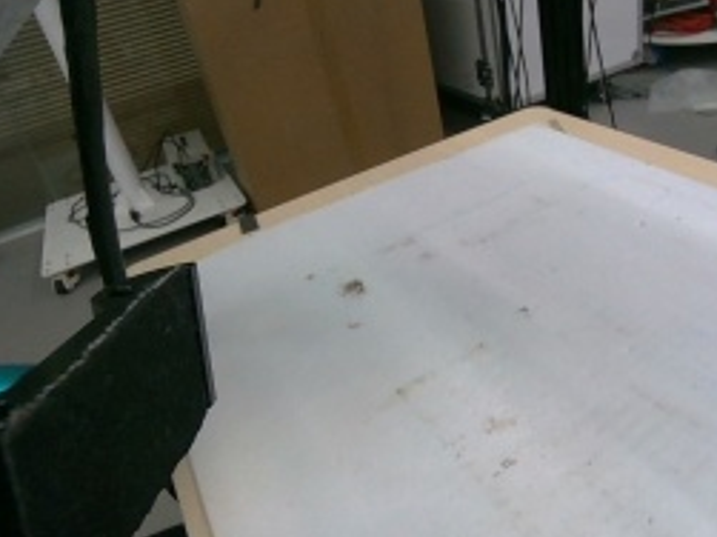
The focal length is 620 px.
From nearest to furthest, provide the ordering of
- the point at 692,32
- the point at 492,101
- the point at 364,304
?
the point at 364,304
the point at 492,101
the point at 692,32

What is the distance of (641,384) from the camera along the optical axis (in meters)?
0.380

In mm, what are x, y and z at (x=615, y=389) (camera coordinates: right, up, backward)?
(165, -78, -381)

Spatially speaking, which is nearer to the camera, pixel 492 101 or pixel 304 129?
pixel 304 129

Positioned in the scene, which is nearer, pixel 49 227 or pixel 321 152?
pixel 321 152

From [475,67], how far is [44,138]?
1872mm

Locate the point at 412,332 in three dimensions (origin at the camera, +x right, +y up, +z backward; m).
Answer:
(0.044, -0.050, -0.484)

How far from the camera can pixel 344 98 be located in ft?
7.415

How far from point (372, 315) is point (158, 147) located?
101.23 inches

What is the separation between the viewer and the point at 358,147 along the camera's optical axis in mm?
2357

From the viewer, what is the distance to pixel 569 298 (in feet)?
1.535

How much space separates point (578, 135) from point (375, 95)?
1.659 meters

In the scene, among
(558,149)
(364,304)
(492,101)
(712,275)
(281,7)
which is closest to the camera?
(712,275)

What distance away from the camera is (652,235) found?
0.509m

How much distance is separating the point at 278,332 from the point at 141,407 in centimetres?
45.9

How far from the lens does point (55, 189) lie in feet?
9.589

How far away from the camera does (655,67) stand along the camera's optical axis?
3099mm

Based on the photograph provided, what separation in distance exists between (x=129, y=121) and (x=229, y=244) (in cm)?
233.1

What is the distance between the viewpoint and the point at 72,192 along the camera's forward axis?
2.952m

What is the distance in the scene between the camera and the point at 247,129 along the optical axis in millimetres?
2173

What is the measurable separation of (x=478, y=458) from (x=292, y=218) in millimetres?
401

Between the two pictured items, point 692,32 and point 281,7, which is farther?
point 692,32

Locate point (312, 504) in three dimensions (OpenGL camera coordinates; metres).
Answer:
(-0.025, -0.138, -0.372)
